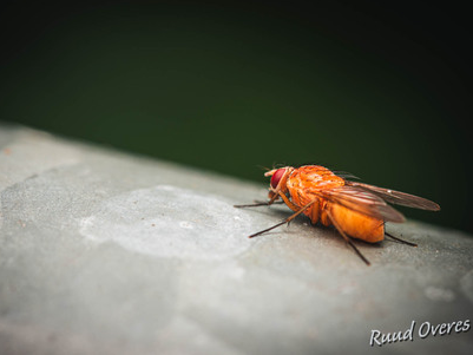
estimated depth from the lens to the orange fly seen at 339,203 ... 2.4 cm
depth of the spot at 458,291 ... 2.1 cm
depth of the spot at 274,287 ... 2.0 cm
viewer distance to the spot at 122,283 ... 1.9 cm
